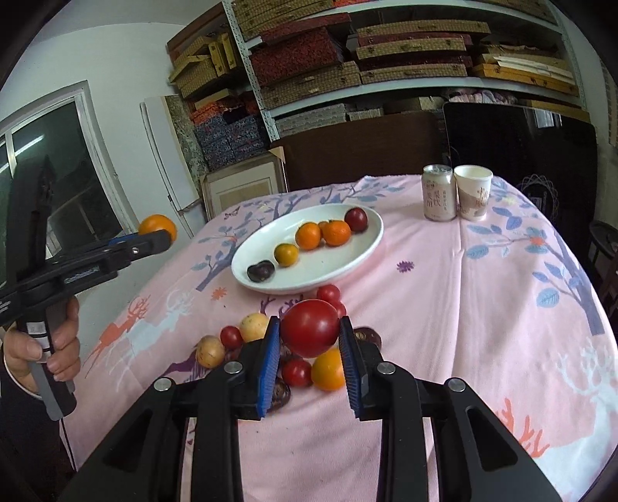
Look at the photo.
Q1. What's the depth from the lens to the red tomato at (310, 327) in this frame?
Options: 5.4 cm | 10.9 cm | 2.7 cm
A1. 10.9 cm

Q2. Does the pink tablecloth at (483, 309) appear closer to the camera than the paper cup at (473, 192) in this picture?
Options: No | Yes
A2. Yes

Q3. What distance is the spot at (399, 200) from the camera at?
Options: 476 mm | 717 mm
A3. 476 mm

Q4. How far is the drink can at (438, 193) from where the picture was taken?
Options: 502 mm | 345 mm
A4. 345 mm

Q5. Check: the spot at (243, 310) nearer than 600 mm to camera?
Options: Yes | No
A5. Yes

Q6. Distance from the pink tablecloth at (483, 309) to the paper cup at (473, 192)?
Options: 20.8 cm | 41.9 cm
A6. 20.8 cm

